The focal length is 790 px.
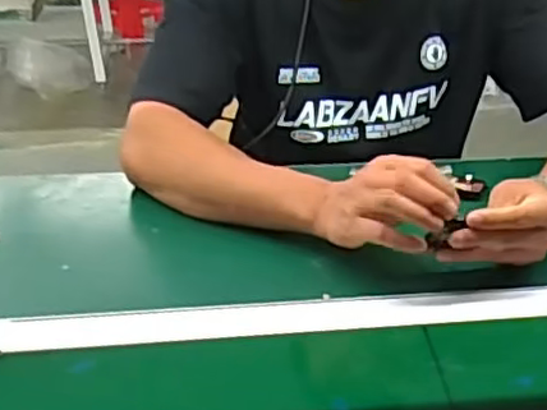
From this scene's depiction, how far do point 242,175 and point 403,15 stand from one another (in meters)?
0.316

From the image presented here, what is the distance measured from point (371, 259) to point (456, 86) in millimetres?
341

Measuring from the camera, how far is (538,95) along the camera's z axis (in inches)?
38.21

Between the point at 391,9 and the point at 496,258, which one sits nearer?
the point at 496,258

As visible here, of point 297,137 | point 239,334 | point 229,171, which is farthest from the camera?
point 297,137

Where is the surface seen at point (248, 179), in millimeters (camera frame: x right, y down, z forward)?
(-20, -22, 767)

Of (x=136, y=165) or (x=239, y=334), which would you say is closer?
(x=239, y=334)

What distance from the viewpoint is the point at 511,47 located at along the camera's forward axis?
0.959 m

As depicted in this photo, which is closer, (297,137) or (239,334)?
(239,334)

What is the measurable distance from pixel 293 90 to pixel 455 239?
1.209ft

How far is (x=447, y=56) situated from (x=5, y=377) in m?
0.611

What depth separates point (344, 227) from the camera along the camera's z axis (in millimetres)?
679

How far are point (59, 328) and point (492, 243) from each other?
0.369m

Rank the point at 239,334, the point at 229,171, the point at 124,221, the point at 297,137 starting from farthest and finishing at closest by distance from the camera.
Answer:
1. the point at 297,137
2. the point at 124,221
3. the point at 229,171
4. the point at 239,334

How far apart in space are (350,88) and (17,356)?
51.3 centimetres

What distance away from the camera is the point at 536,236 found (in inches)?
26.17

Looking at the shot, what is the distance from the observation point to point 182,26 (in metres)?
0.894

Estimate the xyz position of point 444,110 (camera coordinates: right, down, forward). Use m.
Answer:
(0.214, -0.115, 0.987)

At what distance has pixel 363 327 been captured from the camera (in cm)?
66.1

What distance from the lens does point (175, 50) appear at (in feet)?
2.920

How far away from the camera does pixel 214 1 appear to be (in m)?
0.910

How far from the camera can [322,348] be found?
2.246 feet

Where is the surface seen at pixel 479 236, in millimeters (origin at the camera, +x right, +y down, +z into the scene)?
(174, 27, 650)
